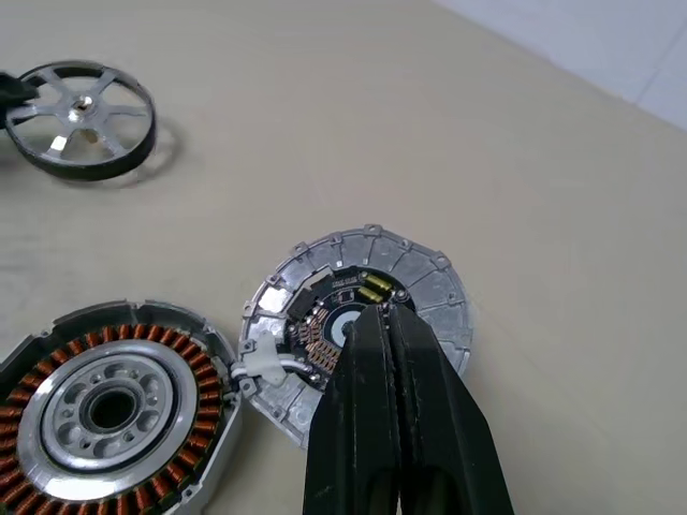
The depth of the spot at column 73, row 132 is 25.8 centimeters.
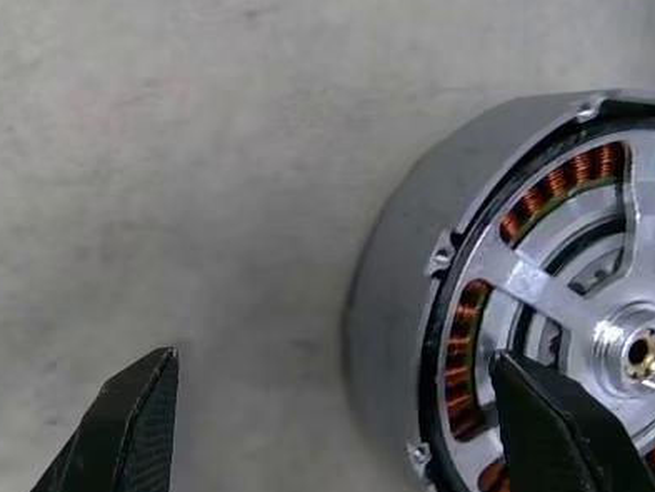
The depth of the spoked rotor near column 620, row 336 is 11.3 centimeters.
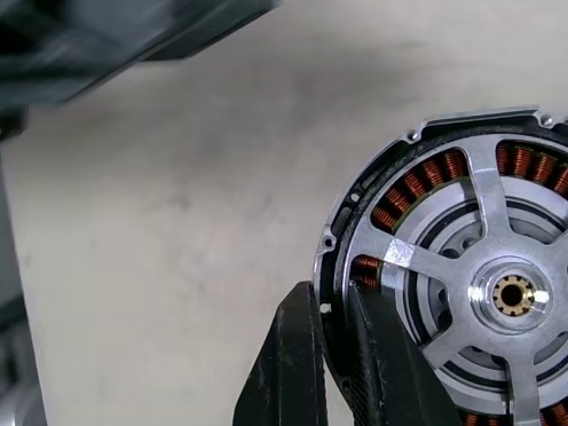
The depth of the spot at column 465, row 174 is 9.5 centimeters.
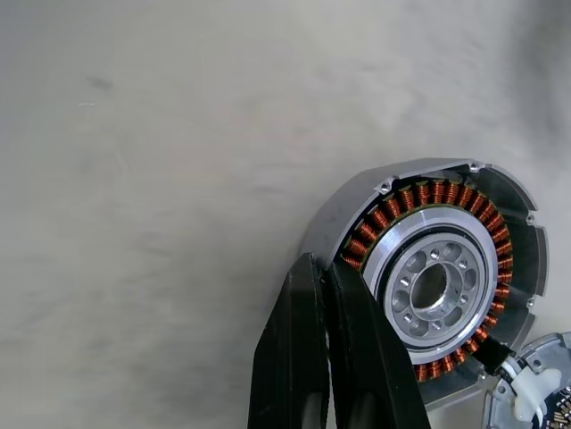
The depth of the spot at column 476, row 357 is 12.9 centimeters.
